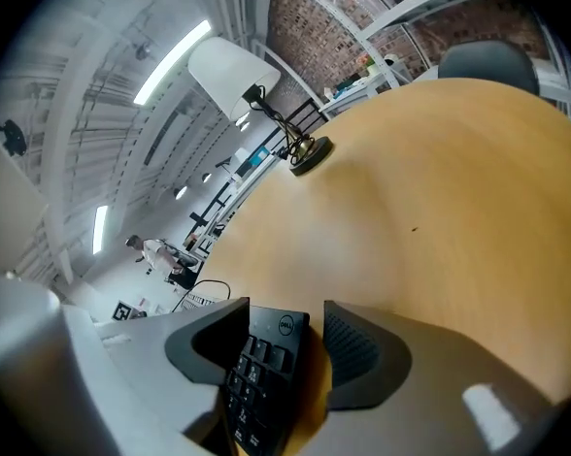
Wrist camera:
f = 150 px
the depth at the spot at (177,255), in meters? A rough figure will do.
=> 2.24 meters, roughly.
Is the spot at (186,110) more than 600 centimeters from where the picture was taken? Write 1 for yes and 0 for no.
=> 0
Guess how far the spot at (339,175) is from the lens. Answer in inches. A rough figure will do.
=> Around 8 inches.
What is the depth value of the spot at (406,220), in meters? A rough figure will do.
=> It's 0.09 meters away.
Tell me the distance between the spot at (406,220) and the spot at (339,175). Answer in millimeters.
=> Somewhere around 141 millimeters.
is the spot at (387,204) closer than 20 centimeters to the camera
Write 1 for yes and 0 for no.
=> 1
